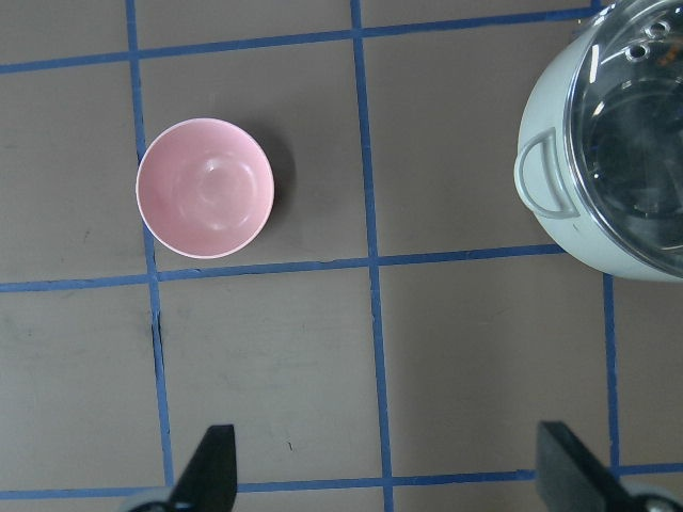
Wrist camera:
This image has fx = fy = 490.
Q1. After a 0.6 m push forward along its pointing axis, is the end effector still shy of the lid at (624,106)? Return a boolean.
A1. false

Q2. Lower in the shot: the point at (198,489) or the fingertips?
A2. In the shot, the point at (198,489) appears lower than the fingertips.

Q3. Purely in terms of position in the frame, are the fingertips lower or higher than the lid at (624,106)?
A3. In the frame, the fingertips appear lower than the lid at (624,106).

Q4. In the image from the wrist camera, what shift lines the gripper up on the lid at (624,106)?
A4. 0.249 m right and 0.166 m up to line up with the lid at (624,106).

